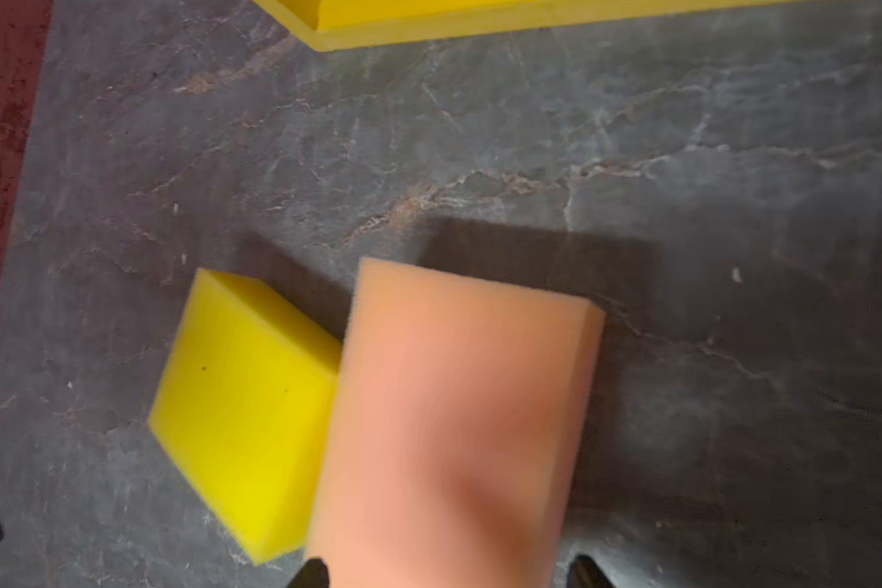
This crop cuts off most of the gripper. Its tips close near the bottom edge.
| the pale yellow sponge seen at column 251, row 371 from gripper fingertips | 3.9 inches |
